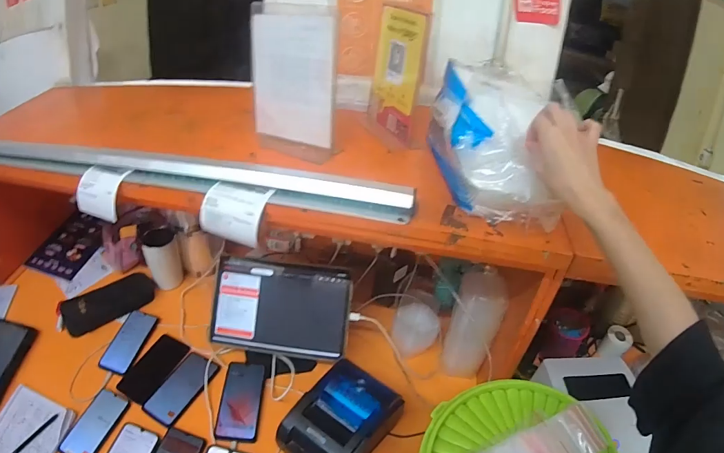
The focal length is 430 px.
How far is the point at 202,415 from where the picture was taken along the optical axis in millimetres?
648

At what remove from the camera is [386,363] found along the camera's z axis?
2.587 feet

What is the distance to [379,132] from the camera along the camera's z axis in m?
0.701

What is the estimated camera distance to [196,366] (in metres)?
0.753

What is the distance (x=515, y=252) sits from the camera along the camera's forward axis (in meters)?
0.476

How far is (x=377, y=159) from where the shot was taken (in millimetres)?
617

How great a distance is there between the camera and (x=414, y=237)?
18.61 inches

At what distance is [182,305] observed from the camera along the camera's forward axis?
0.882 metres

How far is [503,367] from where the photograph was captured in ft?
2.110

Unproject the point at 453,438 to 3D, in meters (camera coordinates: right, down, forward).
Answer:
(0.101, 0.235, 0.422)

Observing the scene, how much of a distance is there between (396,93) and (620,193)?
0.427 metres

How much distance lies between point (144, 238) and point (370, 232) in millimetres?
635

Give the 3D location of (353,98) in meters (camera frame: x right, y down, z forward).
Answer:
(-0.017, -0.235, 0.758)

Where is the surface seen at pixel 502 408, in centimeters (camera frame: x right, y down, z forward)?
(16.9, 21.9, 45.9)

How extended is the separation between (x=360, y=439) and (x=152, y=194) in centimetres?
45.6

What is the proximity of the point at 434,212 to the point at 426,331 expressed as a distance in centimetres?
38.1

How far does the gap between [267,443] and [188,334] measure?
314 millimetres

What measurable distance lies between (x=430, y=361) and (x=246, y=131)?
54.3 cm
